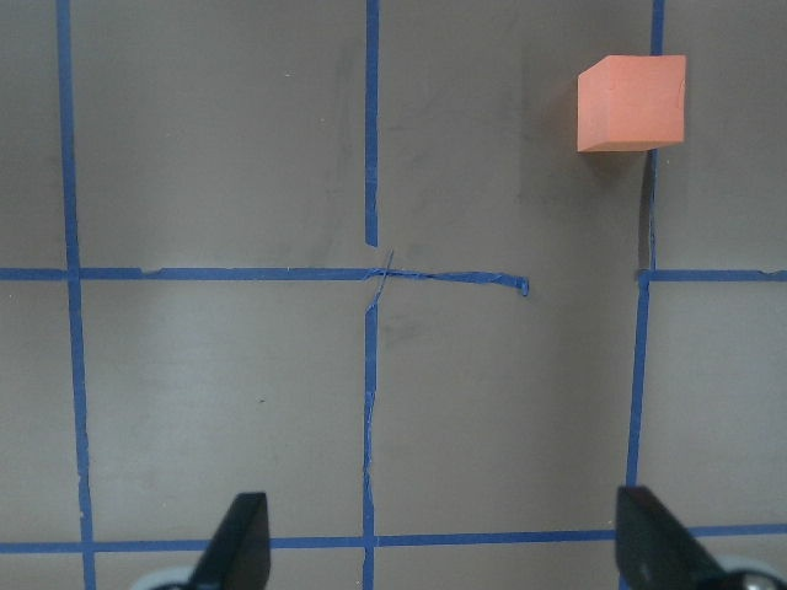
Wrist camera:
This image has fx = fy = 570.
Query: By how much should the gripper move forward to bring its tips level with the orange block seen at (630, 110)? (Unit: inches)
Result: 10.9
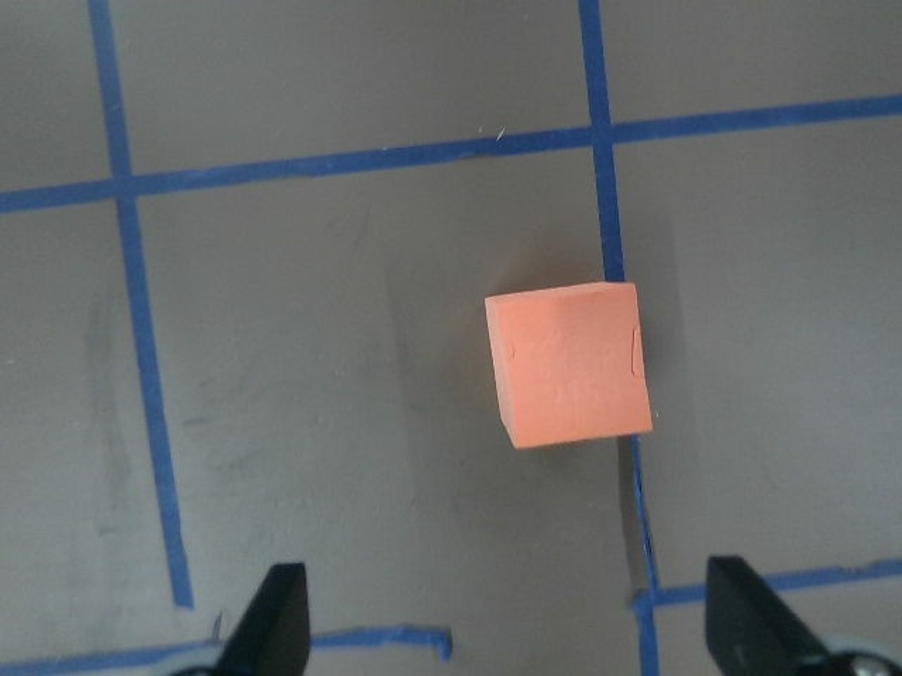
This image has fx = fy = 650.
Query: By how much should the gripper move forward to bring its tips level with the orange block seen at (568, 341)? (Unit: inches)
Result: 4.4
